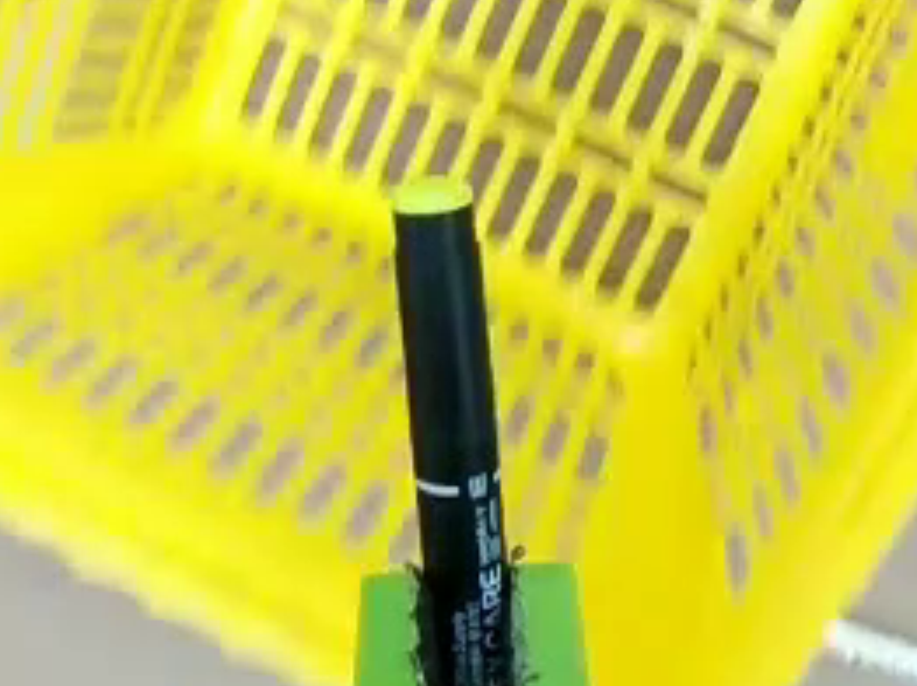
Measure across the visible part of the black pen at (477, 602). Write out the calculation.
Physical size ≈ 1.0 cm
Edge pixels: (419, 607), (513, 599)
Size in the image = √((513 − 419)² + (607 − 599)²) = 94 px
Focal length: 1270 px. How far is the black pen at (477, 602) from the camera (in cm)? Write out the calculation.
Distance from the camera = focal length × physical size / size in the image = 1270 × 1.0 / 94 = 13.5 cm
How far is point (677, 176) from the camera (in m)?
0.41
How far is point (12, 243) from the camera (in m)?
0.34
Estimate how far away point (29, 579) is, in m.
0.53
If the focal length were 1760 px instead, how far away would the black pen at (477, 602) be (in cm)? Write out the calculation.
Distance from the camera = focal length × physical size / size in the image = 1760 × 1.0 / 94 = 18.7 cm
